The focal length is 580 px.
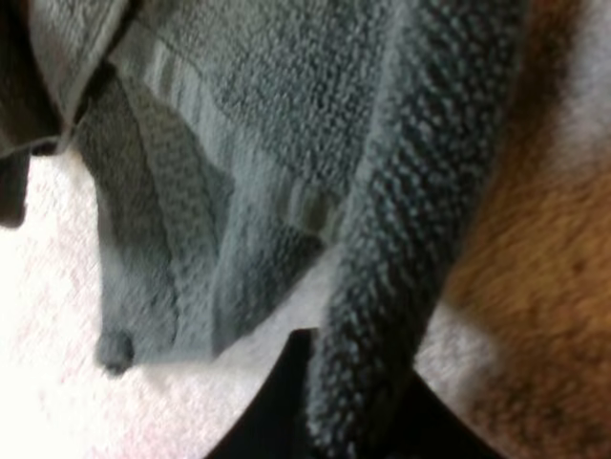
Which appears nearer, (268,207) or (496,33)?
(496,33)

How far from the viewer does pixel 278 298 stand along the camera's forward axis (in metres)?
0.145

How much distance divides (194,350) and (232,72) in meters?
0.087

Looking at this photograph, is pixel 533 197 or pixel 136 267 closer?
pixel 533 197

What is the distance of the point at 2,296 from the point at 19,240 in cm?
4.4

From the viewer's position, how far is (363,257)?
0.085m

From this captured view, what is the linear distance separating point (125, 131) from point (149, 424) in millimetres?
103

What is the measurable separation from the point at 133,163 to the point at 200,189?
36 mm

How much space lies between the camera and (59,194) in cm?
25.1

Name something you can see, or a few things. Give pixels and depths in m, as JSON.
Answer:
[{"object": "towel", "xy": [287, 125], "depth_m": 0.120}]

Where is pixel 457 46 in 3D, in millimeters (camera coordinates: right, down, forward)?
(20, -27, 82)

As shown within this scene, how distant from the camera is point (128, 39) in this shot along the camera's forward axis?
0.513 feet

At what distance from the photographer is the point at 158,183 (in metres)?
0.180

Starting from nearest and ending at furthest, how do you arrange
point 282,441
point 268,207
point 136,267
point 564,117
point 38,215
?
point 282,441, point 564,117, point 268,207, point 136,267, point 38,215

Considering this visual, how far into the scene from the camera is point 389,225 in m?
0.084

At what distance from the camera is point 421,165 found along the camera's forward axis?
0.273ft

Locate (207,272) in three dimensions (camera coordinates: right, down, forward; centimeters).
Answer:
(-2.9, 0.9, 16.1)

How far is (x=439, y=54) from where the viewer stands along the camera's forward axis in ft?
0.273
